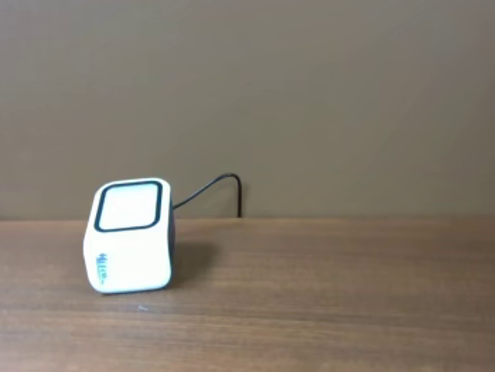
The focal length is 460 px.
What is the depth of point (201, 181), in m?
0.64
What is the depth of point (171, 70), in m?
0.57
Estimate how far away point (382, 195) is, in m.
0.60
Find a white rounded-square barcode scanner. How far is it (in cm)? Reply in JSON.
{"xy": [127, 245], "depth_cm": 47.5}
